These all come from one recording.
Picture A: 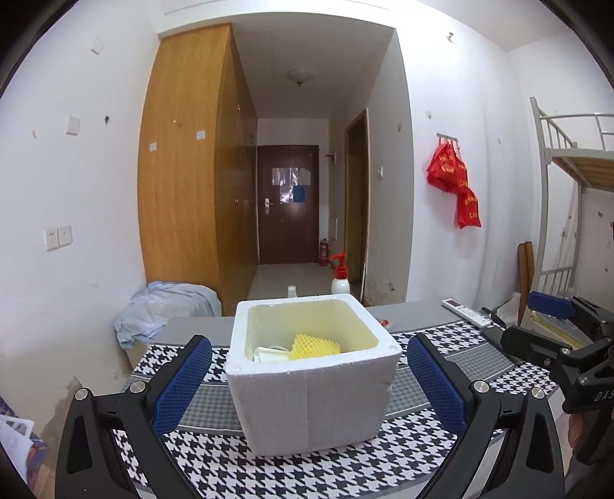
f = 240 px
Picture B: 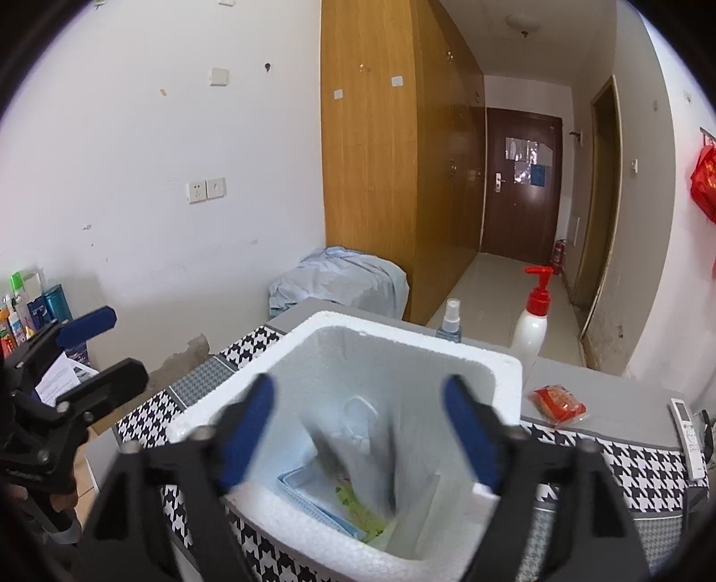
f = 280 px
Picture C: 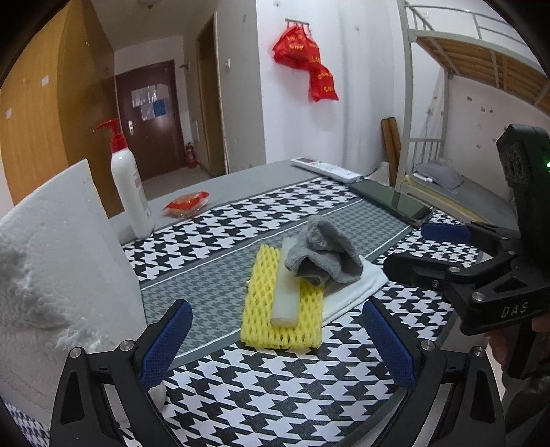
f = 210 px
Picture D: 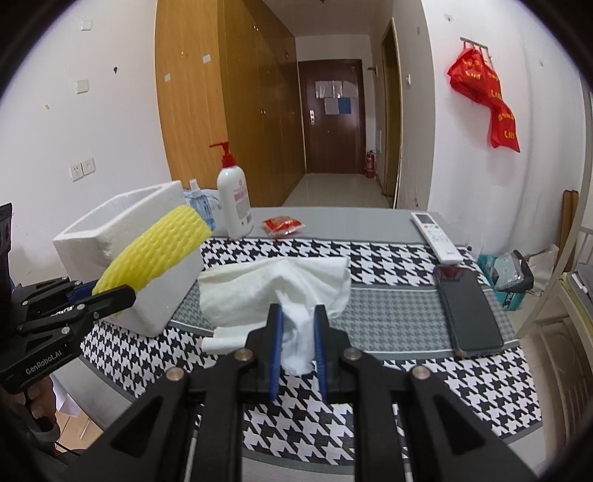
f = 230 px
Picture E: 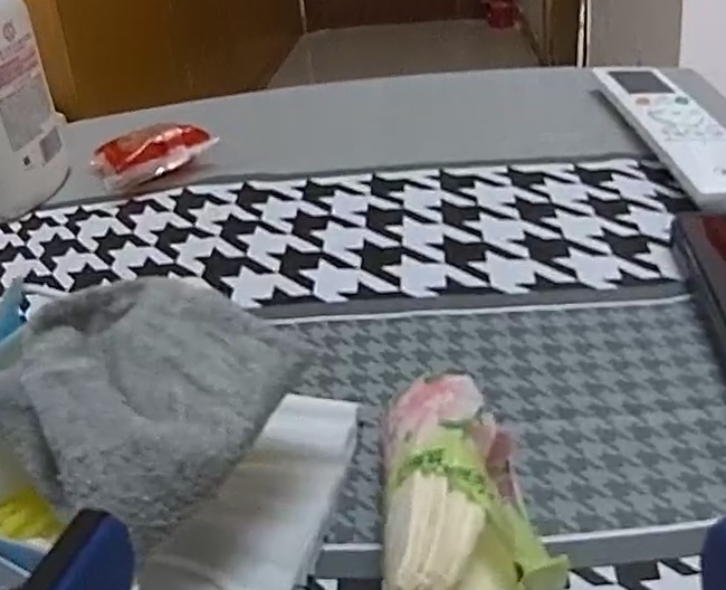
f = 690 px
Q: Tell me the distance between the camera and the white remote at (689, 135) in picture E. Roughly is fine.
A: 0.3 metres
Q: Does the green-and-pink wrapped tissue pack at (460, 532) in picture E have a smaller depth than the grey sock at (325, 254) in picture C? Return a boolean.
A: True
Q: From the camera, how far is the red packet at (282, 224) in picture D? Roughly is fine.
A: 0.4 metres
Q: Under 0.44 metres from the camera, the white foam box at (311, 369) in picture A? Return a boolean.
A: True
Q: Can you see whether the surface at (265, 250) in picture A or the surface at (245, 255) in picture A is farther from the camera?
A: The surface at (265, 250) in picture A
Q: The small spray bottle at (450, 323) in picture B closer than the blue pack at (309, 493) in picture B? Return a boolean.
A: False
